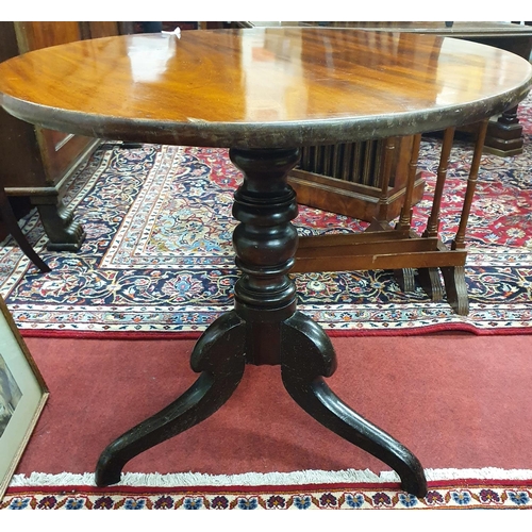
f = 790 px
Q: What depth would a depth sensor at the camera report for the table leg foot near (330,406)? Report lengths in m.
A: Roughly 1.45 m.
